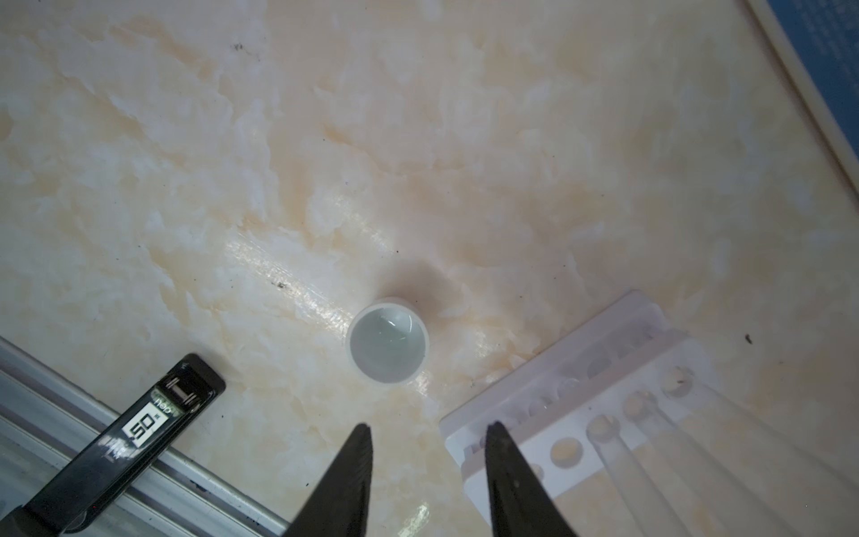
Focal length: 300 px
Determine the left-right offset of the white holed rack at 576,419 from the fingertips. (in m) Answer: 0.079 right
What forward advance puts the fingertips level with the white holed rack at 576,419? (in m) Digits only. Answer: 0.044
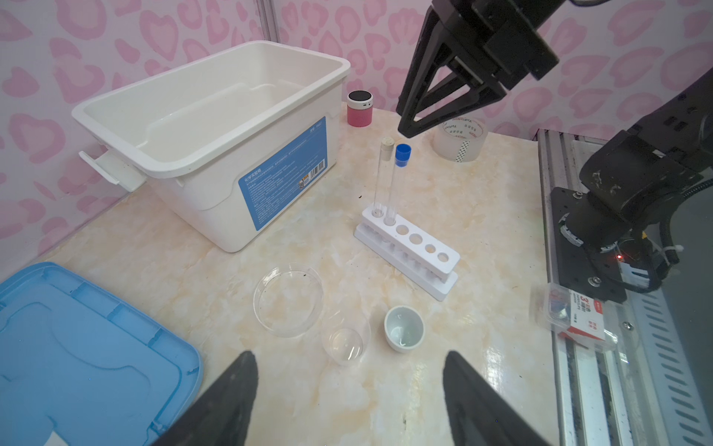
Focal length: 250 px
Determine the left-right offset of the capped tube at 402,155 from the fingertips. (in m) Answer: 0.061 right
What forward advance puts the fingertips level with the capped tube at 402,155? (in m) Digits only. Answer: 0.198
